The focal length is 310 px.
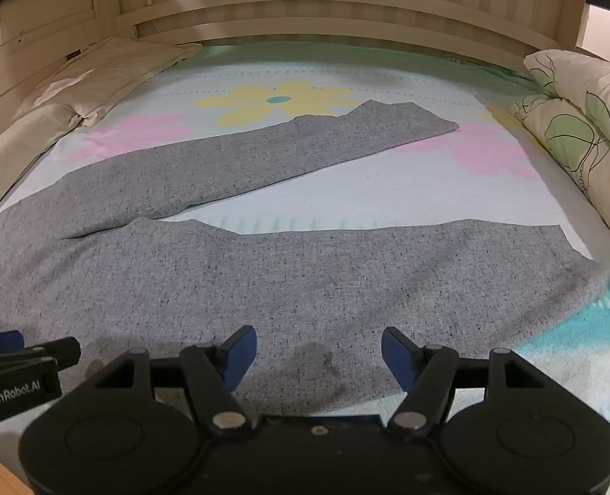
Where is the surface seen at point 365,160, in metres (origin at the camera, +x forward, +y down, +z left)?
(0.489, -0.144, -0.097)

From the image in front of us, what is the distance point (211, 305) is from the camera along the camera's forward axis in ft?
0.97

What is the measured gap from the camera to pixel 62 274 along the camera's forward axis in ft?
1.08

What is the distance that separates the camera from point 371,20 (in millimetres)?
943

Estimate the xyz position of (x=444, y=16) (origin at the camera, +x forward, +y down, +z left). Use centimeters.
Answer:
(84.4, -89.1, -51.0)

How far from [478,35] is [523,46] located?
0.22m

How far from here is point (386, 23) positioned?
3.073ft

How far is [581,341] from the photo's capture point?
0.737 feet

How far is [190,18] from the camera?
96.4cm

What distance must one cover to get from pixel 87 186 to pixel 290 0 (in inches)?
39.70

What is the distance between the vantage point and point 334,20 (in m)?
0.96

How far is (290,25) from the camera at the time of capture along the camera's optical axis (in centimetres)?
99.2

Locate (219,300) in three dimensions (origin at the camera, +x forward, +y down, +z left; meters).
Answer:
(0.299, 0.052, 0.086)

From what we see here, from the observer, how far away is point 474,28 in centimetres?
86.2
